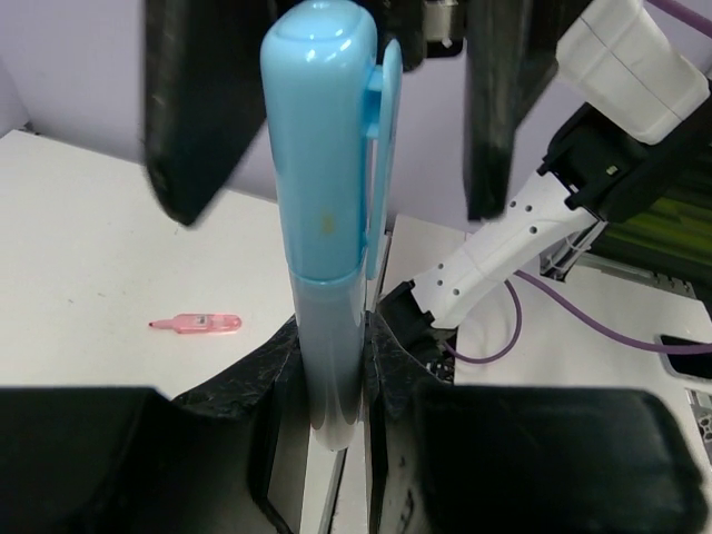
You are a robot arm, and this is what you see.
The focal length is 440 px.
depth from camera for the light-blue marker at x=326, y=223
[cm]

7.0

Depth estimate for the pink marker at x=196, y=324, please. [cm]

59.2

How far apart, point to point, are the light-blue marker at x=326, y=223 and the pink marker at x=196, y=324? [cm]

56.9

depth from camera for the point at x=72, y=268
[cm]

61.7

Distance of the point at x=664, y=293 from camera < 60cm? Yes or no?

no

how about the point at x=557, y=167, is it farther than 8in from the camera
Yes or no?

yes

